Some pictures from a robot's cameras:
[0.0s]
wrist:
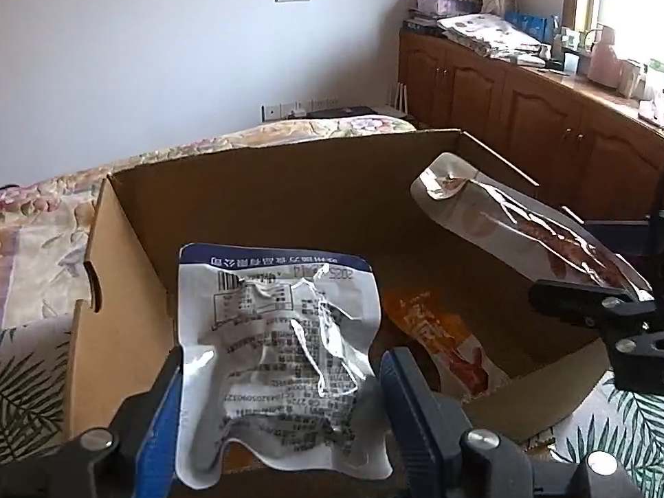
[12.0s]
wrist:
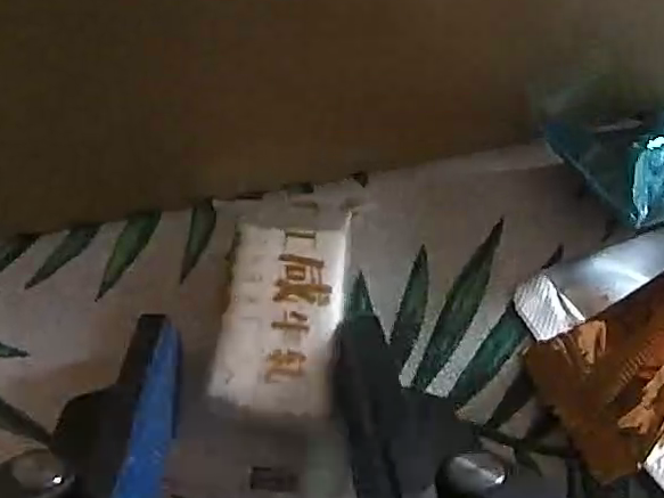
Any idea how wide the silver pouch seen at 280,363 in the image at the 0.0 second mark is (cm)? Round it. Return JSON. {"answer_cm": 5}
